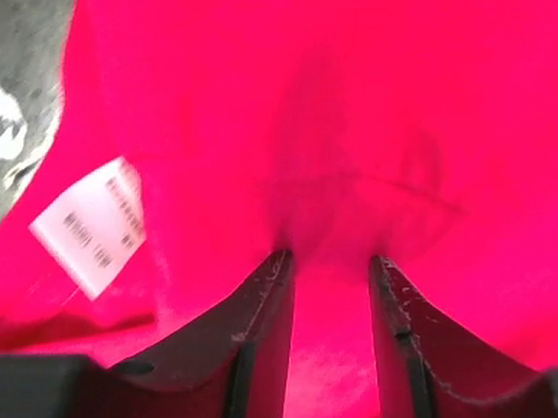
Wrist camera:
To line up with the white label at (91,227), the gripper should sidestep left.
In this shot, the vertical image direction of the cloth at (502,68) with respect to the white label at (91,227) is up.
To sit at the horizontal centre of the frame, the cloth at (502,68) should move left.
